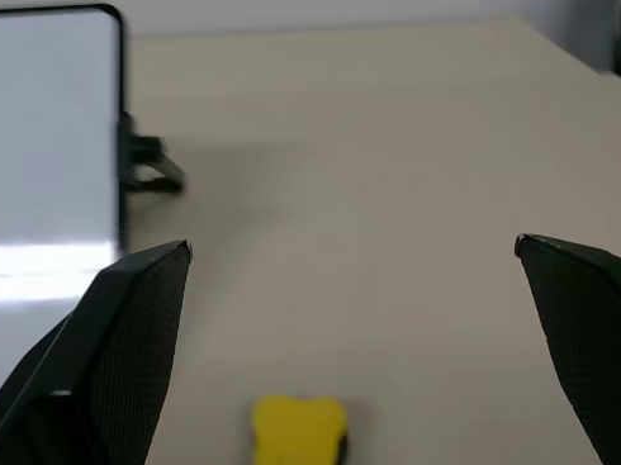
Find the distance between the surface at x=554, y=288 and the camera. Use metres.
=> The camera is 0.092 m from the surface at x=554, y=288.
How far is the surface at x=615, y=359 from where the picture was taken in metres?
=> About 0.075 m.
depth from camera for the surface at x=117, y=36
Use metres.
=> The surface at x=117, y=36 sits about 0.242 m away.
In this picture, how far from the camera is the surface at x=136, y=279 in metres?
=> Its depth is about 0.076 m.
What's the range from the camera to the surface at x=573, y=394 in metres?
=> Approximately 0.086 m.
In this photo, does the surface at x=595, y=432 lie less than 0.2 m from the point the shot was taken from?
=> yes
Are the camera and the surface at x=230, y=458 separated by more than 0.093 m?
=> yes
